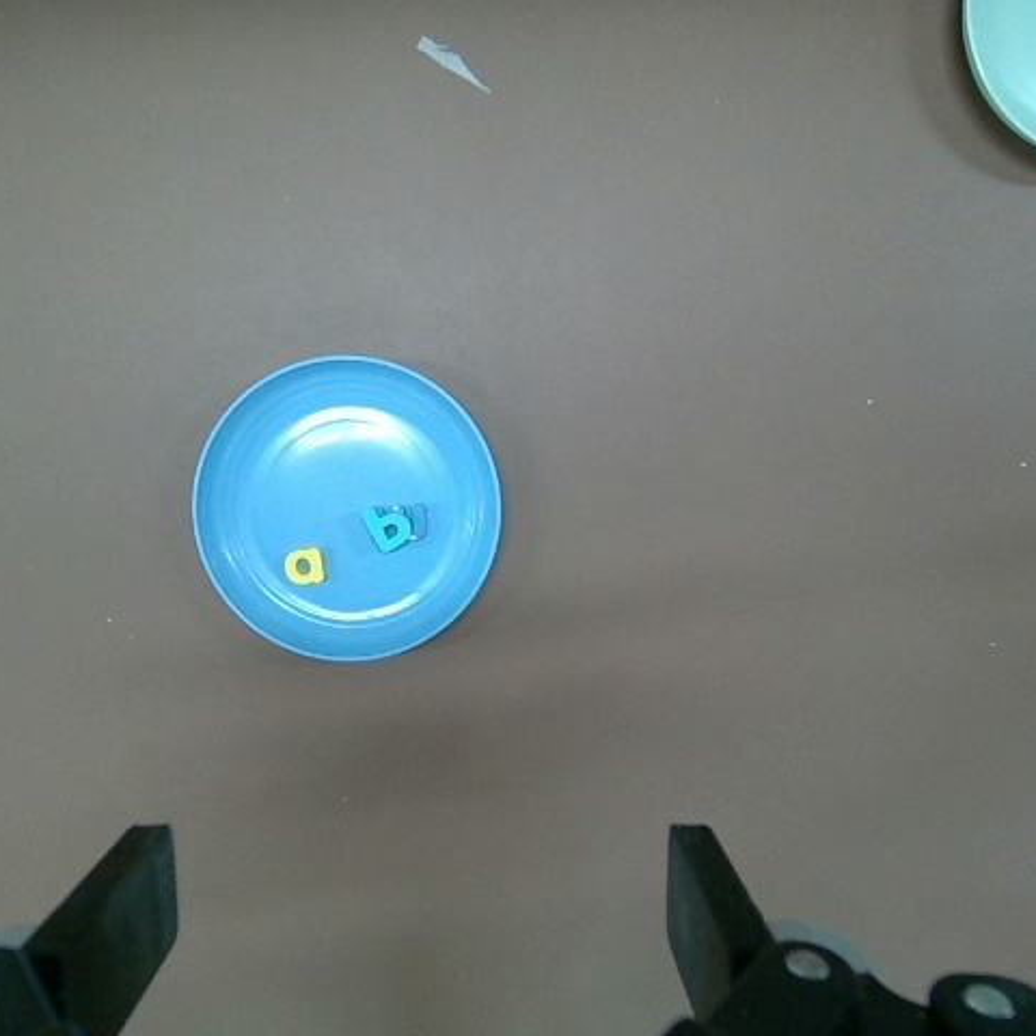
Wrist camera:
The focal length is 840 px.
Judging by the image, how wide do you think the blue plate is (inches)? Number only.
7.8
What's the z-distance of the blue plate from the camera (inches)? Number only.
21.6
